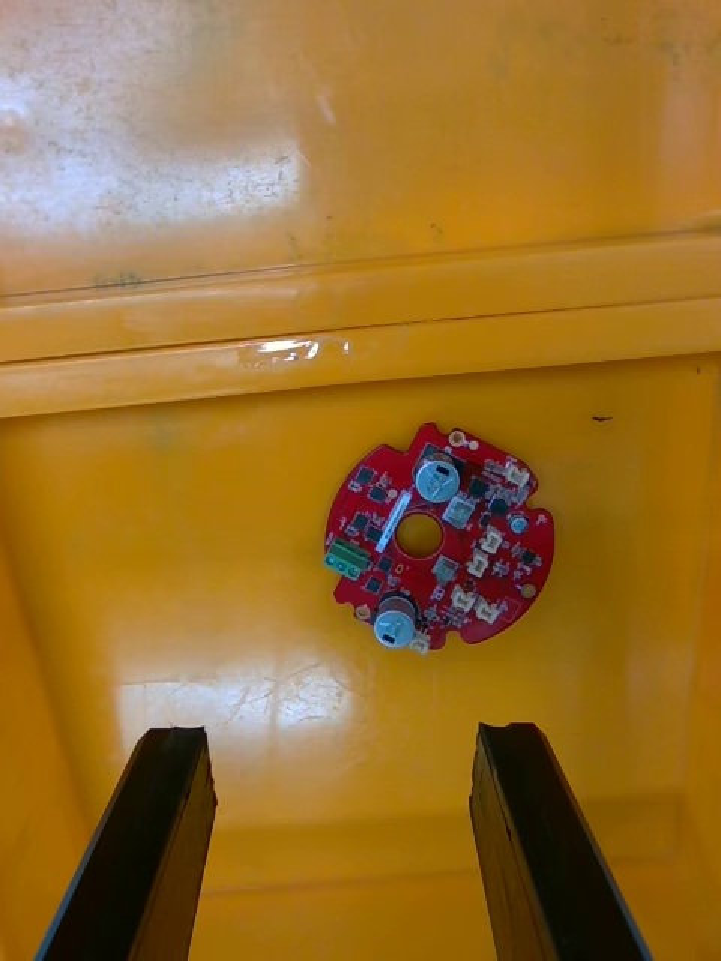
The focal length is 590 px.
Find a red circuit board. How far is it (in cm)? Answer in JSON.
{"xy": [496, 491], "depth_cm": 23.4}
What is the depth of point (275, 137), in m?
0.206
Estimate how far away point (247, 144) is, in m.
0.207
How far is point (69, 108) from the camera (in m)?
0.203
